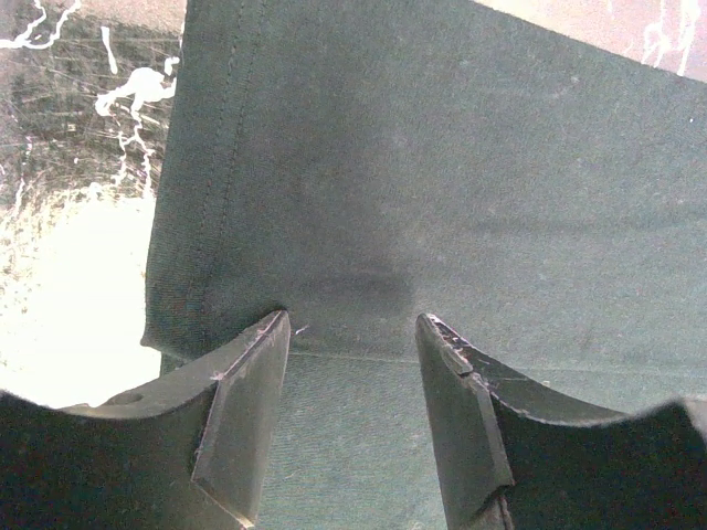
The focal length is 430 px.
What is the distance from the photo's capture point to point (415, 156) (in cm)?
15.1

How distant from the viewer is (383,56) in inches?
5.52

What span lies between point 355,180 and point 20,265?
10.5cm

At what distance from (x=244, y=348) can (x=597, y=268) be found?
0.15 m

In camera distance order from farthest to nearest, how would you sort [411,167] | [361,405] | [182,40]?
1. [361,405]
2. [411,167]
3. [182,40]

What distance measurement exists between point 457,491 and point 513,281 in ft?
0.33

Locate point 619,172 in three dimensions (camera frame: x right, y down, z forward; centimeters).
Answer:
(11.0, -4.0, 17.8)

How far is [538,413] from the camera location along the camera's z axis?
2.56 inches

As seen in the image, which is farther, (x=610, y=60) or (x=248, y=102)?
(x=610, y=60)

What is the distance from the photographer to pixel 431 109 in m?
0.15

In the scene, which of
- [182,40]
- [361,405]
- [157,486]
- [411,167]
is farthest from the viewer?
[361,405]

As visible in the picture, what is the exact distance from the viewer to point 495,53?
15.1cm

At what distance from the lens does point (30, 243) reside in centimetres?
12.5

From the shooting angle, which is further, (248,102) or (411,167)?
(411,167)

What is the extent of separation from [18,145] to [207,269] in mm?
61

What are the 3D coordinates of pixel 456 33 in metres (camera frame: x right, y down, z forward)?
(0.035, -0.080, 0.145)

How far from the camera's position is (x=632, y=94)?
0.17 metres

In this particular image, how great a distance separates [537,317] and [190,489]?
15.4 cm

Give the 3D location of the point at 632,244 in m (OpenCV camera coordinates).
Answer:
(0.122, -0.011, 0.188)

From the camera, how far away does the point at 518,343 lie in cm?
18.5

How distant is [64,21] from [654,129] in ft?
0.70

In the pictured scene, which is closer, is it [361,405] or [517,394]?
[517,394]

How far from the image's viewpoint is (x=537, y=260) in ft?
0.57
